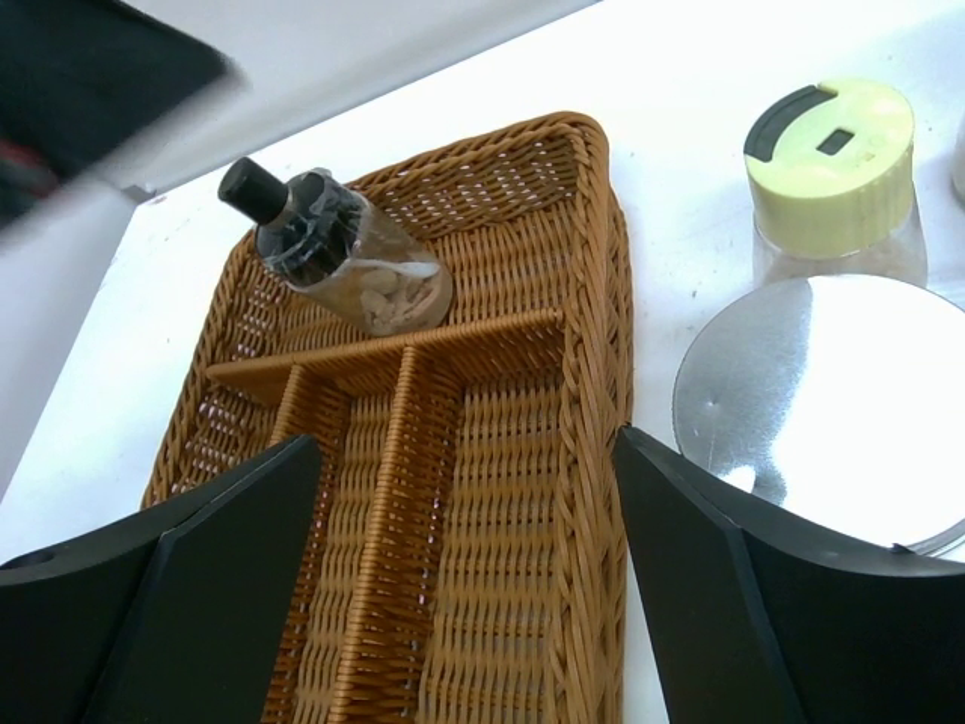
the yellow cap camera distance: 0.178 meters
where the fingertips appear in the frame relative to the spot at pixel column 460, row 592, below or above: above
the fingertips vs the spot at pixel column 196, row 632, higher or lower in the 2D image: higher
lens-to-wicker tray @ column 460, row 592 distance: 0.287 meters
